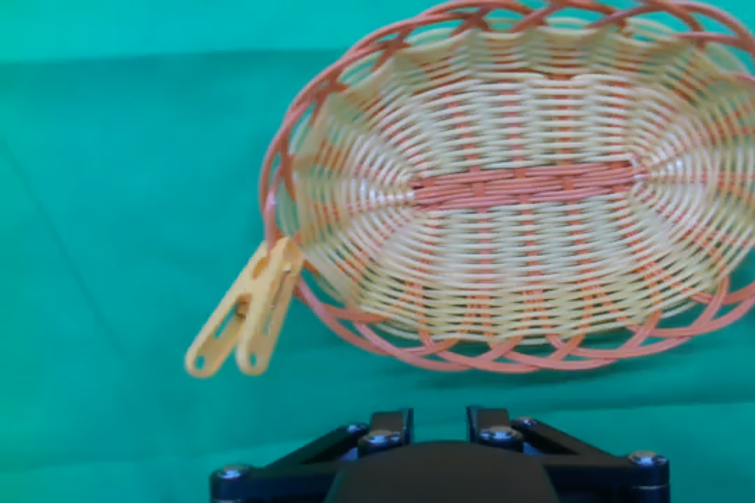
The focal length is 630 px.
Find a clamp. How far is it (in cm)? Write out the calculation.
Location: (246, 320)
Edges: (225, 296), (280, 331)
Size in pixels = √((280 − 225)² + (331 − 296)²) = 65 px
True size ≈ 2.4 cm
Depth = focal length × true size ÷ size in pixels = 630 × 2.4 ÷ 65 = 23.3 cm
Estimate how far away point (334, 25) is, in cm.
27.9
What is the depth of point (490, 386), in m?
0.306
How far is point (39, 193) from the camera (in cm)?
29.0
